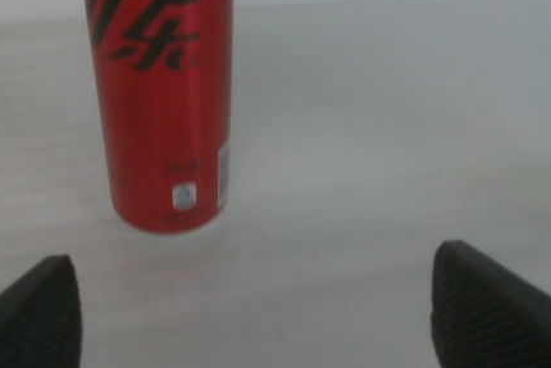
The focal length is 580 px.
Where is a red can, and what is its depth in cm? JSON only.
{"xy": [156, 64], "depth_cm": 21.3}
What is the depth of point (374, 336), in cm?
23.6
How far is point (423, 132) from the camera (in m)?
0.37
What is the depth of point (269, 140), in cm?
34.9
